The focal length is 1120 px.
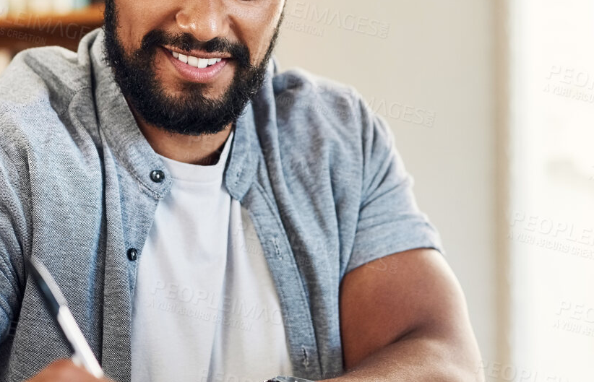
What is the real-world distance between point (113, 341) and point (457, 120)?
1.52m

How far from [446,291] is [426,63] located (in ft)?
4.27

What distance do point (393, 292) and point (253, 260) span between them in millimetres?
190

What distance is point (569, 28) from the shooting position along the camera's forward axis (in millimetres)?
2605

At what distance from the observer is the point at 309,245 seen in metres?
1.47

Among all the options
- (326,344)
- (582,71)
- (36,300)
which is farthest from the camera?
(582,71)

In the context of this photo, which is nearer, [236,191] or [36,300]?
[36,300]

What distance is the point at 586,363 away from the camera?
8.55 feet

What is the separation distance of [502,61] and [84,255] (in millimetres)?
1572

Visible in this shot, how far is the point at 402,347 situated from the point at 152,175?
14.7 inches

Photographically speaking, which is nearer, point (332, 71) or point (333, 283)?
point (333, 283)

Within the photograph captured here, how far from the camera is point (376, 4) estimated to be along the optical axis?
8.93 feet

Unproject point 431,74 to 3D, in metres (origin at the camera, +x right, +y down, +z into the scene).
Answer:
(0.32, -0.28, 2.69)

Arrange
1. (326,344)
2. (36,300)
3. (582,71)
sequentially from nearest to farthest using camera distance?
1. (36,300)
2. (326,344)
3. (582,71)

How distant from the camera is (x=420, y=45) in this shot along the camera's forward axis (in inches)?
106

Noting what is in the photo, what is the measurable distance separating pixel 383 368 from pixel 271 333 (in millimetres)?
214

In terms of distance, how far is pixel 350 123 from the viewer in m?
1.63

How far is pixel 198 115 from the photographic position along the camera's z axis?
4.75 feet

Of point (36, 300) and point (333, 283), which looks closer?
point (36, 300)

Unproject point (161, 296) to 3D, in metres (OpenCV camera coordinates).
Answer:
(-0.17, 0.13, 1.39)

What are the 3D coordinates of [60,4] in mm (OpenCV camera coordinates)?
(-536, -422, 2529)

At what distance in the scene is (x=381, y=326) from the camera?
4.79 feet

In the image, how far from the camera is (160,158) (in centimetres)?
142
